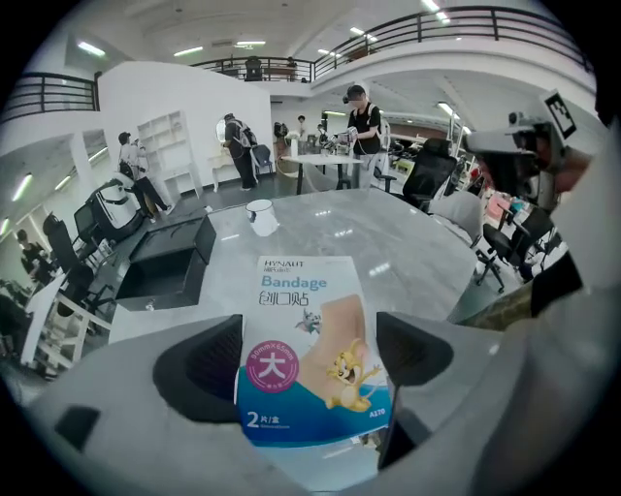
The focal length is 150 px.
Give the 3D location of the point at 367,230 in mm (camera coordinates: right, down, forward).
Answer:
(187, -49, 472)

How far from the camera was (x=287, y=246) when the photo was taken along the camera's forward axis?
0.405 m

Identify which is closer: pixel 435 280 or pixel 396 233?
pixel 435 280

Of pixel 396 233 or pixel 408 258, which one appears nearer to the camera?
pixel 408 258

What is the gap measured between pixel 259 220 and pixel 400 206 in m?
0.620

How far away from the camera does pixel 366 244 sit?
0.414 meters

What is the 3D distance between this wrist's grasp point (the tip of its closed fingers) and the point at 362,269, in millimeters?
262

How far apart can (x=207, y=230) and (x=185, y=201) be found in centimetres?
342.7

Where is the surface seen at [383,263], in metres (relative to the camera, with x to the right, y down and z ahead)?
(0.190, 0.049, 0.361)

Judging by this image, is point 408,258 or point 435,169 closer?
point 408,258

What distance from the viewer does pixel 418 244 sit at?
41.7 centimetres

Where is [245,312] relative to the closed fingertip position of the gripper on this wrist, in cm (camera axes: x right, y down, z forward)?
(-13.6, 8.1, 14.9)

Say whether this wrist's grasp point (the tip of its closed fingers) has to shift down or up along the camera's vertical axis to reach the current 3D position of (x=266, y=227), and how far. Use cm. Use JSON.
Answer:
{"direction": "up", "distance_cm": 10.4}

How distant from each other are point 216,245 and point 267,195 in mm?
2435

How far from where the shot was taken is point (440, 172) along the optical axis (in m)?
1.026

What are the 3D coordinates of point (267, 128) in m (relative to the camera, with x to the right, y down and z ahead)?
(-1.038, -2.757, 2.852)

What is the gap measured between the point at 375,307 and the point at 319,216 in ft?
1.190

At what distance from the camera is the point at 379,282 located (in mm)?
315

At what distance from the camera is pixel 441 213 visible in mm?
980

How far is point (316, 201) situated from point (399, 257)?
410mm

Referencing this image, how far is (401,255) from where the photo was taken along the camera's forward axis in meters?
0.383

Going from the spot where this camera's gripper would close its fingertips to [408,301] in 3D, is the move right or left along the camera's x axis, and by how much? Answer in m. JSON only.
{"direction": "right", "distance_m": 0.205}

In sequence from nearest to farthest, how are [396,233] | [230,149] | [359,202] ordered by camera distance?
[396,233], [359,202], [230,149]

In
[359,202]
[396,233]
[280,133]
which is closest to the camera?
[396,233]

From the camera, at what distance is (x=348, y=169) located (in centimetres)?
355.7

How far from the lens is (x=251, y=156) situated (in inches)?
92.38

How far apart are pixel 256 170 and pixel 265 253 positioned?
3.510m
